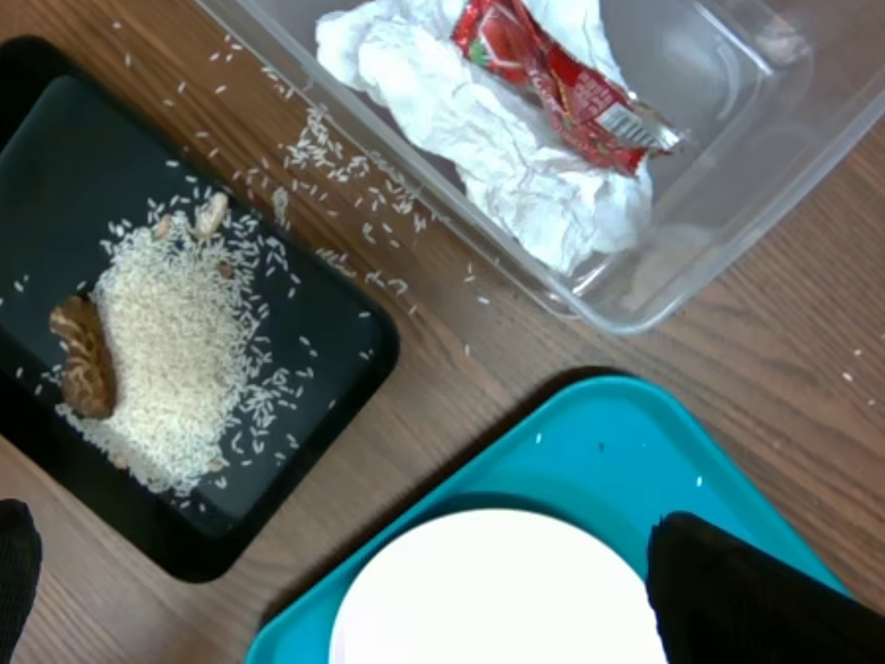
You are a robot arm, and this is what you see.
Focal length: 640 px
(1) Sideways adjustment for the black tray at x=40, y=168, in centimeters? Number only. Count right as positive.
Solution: -18.2
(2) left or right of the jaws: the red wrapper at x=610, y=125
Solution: right
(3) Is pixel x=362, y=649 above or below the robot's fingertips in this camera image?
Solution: Below.
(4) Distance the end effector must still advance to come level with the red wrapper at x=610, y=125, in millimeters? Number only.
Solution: 238
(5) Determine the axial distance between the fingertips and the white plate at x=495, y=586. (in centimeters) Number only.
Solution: 18.6
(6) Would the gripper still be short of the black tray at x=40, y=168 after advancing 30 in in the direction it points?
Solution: No.
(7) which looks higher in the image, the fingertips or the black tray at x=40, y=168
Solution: The black tray at x=40, y=168.
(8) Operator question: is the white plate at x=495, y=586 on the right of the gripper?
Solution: Yes.
